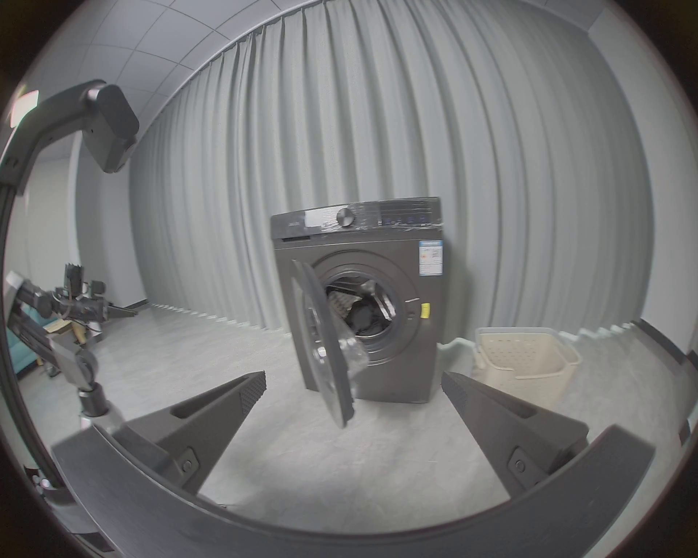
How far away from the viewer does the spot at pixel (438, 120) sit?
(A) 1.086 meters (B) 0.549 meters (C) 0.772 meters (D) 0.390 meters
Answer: C
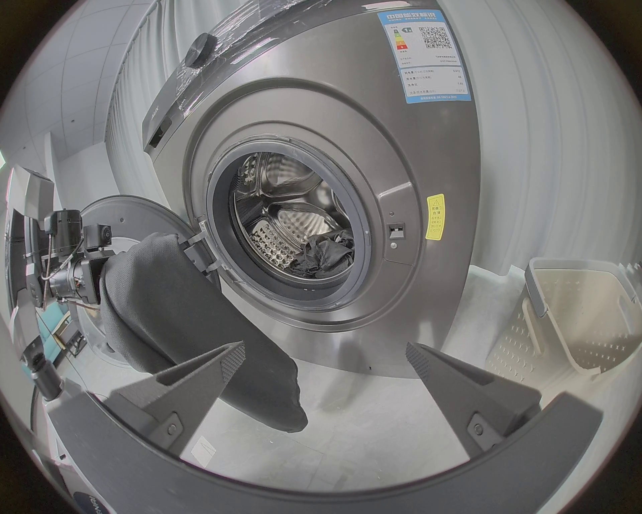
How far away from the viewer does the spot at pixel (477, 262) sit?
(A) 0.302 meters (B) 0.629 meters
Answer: B
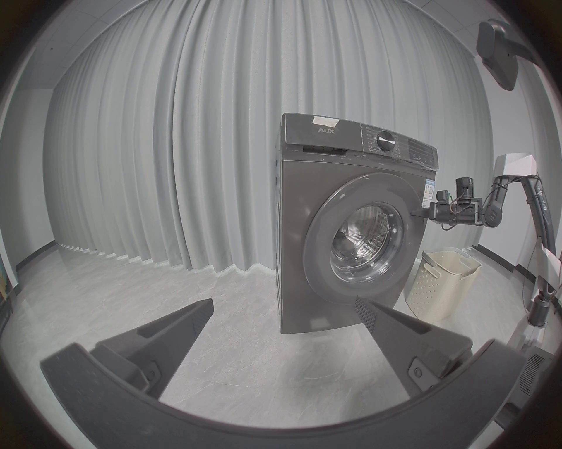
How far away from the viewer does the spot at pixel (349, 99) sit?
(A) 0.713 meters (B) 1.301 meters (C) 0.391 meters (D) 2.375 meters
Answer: A
